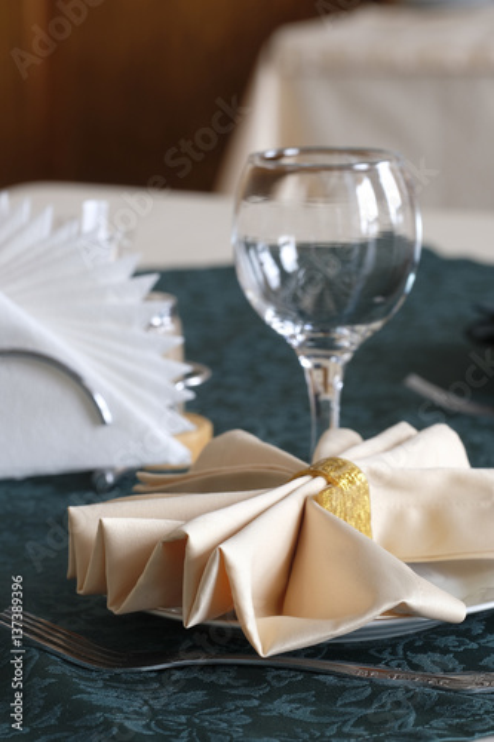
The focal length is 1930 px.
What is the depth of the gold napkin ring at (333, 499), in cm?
66.9
